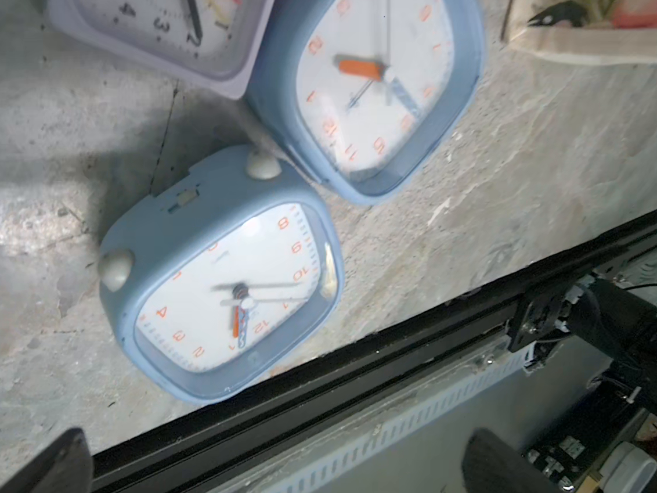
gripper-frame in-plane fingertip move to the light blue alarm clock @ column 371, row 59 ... 3.9 centimetres to the right; 7.1 centimetres up
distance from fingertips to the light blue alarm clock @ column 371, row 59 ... 13.5 centimetres
